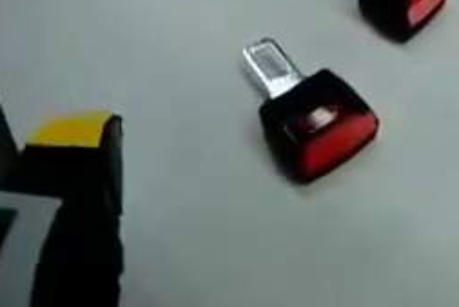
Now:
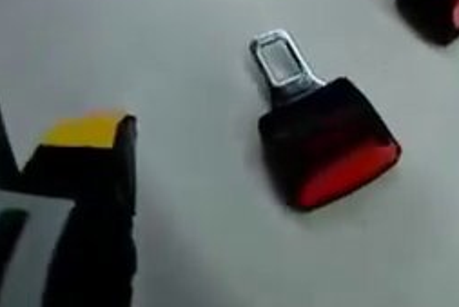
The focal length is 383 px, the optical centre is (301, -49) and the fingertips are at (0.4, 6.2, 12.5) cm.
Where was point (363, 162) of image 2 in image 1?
[350, 137]
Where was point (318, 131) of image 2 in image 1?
[310, 114]
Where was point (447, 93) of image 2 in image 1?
[409, 79]
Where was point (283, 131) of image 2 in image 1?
[280, 117]
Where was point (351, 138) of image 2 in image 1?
[338, 118]
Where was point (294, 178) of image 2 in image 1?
[293, 155]
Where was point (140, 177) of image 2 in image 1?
[127, 175]
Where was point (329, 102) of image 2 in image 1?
[316, 90]
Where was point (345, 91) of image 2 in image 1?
[329, 80]
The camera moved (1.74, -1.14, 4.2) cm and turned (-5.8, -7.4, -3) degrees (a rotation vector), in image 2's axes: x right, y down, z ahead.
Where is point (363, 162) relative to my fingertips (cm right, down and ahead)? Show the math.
Match in image 1: (350, 137)
Lens distortion: too large to triangulate
Estimated depth ≈ 13.5 cm
Right of the camera ≈ 2.5 cm
Down from the camera ≈ 8.4 cm
Offset = (right, down, depth) − fingertips = (2.5, 8.4, 13.5) − (0.4, 6.2, 12.5) = (2.1, 2.2, 1.0) cm
Between the fingers? no
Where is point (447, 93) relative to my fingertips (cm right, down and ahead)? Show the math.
Match in image 1: (409, 79)
Lens distortion: too large to triangulate
Estimated depth ≈ 17.6 cm
Right of the camera ≈ 7.4 cm
Down from the camera ≈ 7.2 cm
Offset = (right, down, depth) − fingertips = (7.4, 7.2, 17.6) − (0.4, 6.2, 12.5) = (7.0, 1.0, 5.1) cm
Between the fingers? no
